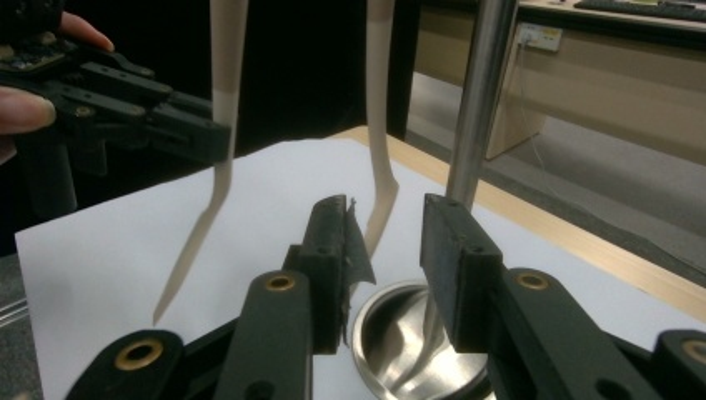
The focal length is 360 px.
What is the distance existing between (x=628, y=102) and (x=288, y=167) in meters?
1.343

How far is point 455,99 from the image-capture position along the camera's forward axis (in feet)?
8.146

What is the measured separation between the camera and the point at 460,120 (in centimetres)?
21.1

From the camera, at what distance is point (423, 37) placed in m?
1.878

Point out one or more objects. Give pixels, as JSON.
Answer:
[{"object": "turner", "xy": [378, 125]}, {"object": "spatula", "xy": [222, 180]}]

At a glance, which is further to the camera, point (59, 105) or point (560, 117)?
point (560, 117)

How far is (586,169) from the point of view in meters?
1.769

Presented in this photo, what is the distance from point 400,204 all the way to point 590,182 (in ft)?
5.144

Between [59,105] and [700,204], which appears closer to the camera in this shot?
[59,105]

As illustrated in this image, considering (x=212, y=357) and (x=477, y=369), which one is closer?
(x=212, y=357)

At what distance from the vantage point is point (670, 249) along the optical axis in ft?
4.328

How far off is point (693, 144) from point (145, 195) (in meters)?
1.602

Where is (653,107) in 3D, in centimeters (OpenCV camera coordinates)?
(104.7, -32.7, 124.3)

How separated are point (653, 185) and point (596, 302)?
5.612 ft

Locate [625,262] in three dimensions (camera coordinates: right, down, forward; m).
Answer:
(0.339, 0.075, 0.444)

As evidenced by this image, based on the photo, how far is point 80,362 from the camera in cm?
32.6

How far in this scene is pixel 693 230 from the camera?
1398 mm

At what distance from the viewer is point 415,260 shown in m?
0.428
